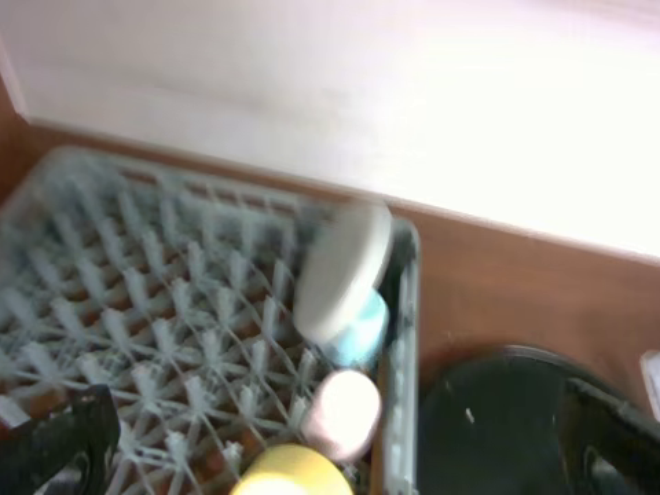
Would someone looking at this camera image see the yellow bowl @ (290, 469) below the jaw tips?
Yes

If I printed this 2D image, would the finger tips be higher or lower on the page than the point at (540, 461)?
Higher

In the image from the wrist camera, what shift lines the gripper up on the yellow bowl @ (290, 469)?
Left 2 inches, down 10 inches

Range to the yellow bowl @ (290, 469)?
15 inches

